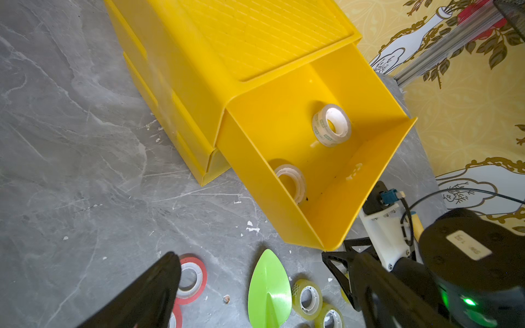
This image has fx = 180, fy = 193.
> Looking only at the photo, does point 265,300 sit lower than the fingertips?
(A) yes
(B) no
A
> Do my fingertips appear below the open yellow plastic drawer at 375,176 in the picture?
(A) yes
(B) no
A
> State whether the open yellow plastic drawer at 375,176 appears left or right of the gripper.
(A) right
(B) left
A
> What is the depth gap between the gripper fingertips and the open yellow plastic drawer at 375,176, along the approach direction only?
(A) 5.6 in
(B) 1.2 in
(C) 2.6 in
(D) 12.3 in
C
